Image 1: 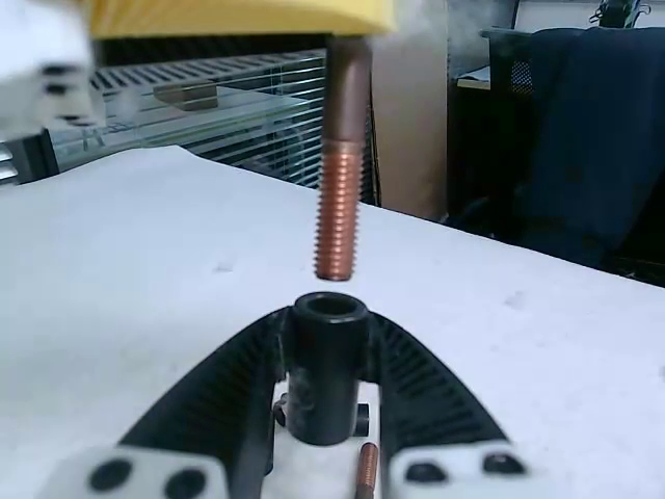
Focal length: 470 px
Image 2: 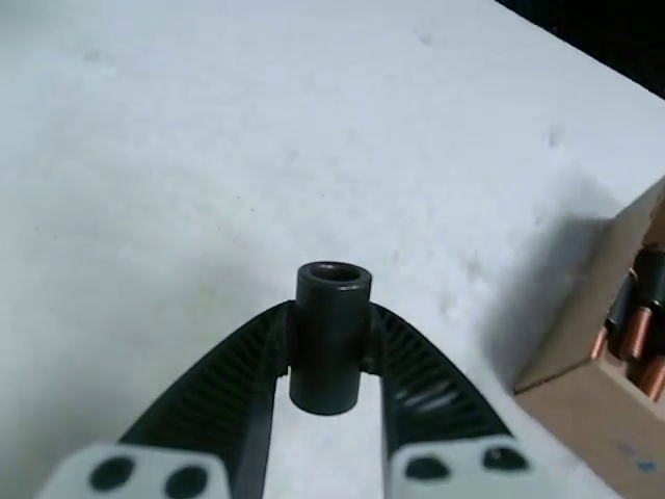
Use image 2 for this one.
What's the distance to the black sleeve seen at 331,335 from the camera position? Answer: 120 millimeters
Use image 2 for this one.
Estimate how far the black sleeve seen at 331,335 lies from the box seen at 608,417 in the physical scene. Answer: 125 millimeters
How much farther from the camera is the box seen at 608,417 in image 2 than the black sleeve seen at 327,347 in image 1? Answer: 56 millimeters
